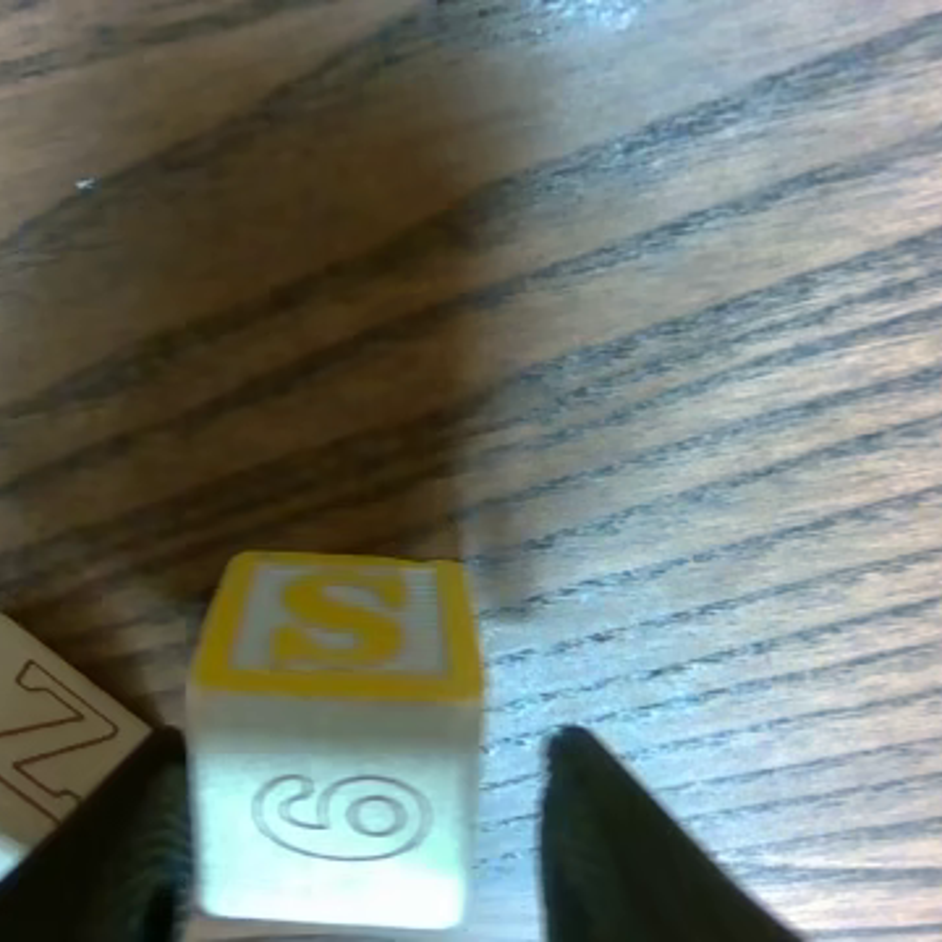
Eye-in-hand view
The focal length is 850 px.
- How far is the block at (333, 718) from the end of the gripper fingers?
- 2.0 centimetres
